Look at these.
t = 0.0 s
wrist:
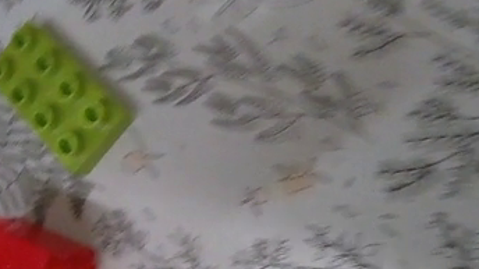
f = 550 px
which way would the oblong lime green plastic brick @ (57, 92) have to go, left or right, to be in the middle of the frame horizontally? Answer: right
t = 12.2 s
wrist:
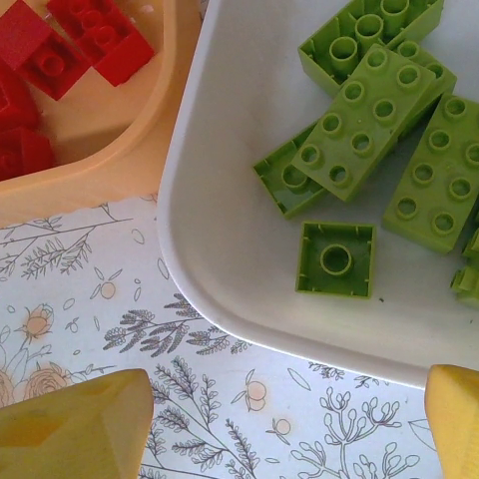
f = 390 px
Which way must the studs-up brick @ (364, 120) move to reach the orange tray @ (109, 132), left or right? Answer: left
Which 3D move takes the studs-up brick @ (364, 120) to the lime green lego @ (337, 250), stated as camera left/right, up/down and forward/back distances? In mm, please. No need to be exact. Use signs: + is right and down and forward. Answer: (-12, 56, 1)
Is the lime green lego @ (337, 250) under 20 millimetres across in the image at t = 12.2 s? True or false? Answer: false
